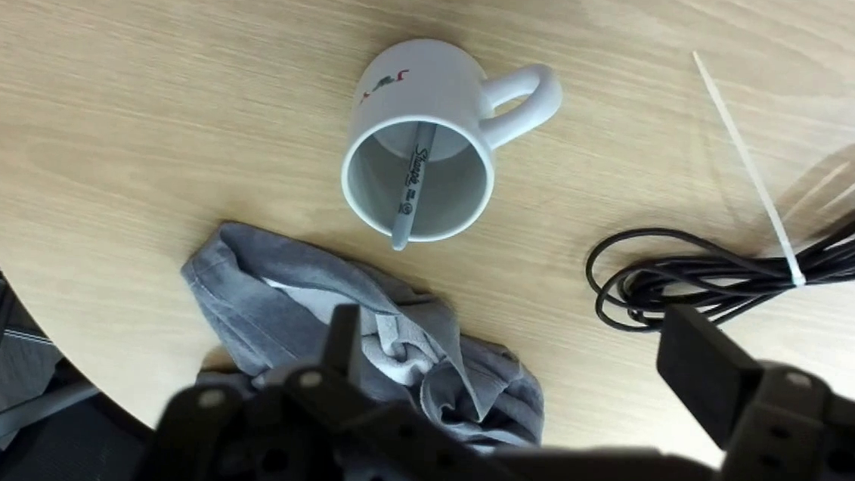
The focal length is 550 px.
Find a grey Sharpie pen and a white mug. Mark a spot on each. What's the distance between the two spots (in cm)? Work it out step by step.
Grey Sharpie pen: at (425, 134), depth ≈ 36.2 cm
White mug: at (425, 84), depth ≈ 31.4 cm
Gap across the image ≈ 1.8 cm
Depth gap = 36.2 - 31.4 = 4.8 cm
Distance = √(gap across the image² + depth gap²) = √(1.8² + 4.8²) = 5.1 cm
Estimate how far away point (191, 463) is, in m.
0.090
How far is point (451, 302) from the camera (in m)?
0.525
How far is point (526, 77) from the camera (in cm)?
32.6
